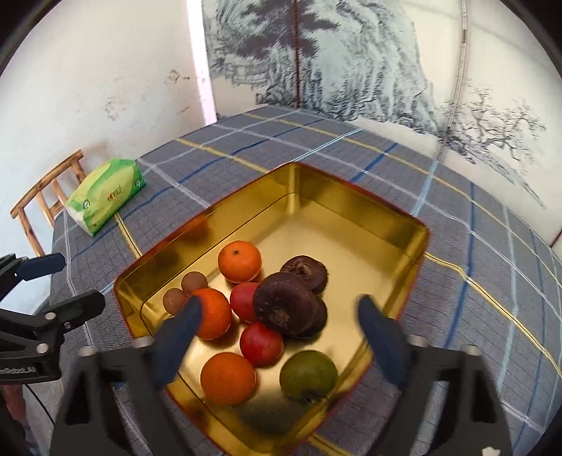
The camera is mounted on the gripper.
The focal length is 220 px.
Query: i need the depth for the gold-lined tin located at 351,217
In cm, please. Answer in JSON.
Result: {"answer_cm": 23.8}
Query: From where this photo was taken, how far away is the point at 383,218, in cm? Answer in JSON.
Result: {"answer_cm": 20.7}
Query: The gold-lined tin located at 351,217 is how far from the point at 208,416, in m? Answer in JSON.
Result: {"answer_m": 0.239}
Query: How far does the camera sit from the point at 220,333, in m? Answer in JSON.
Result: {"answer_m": 0.143}
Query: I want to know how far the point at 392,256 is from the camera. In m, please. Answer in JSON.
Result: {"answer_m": 0.208}
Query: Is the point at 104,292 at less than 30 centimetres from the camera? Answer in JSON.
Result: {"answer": true}
